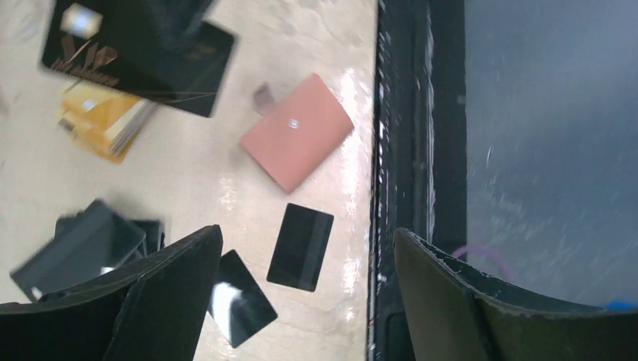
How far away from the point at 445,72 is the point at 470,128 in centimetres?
7.6

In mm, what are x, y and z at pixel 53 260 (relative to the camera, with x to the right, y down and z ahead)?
(-230, 66, 271)

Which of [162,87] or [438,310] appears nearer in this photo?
[438,310]

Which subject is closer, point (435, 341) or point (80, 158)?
point (435, 341)

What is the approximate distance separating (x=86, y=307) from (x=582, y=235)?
52.0cm

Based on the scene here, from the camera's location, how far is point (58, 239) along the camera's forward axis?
0.273 metres

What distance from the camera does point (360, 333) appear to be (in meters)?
0.350

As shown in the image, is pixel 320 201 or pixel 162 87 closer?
pixel 162 87

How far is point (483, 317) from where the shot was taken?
6.7cm

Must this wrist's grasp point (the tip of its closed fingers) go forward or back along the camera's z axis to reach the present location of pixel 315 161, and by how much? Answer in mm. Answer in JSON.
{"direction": "forward", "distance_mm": 189}

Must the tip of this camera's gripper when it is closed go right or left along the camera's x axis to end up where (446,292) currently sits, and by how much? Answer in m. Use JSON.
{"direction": "right", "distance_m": 0.041}

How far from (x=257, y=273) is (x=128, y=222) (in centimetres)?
13.0

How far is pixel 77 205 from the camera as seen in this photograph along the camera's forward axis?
12.03 inches

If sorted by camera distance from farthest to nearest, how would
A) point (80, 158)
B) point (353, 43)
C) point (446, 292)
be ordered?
point (353, 43) > point (80, 158) > point (446, 292)

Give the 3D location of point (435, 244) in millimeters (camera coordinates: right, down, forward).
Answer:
(128, 70, 371)

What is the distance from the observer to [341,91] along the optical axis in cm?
37.6

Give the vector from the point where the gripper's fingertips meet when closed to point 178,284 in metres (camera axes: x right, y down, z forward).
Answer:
(-0.039, 0.008, -0.046)

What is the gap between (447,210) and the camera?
37.8cm

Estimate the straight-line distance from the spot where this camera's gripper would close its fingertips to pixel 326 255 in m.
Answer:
0.210

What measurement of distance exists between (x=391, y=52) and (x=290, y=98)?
6.09 inches

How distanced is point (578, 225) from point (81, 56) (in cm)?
52.8

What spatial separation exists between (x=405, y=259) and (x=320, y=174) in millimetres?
239

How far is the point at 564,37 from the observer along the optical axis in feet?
1.454

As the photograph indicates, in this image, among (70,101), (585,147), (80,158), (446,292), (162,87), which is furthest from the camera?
(585,147)

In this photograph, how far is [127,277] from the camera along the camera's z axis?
0.086m

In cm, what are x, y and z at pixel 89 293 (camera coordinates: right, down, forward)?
(-5.4, 2.5, 7.4)

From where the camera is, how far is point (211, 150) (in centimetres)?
33.8
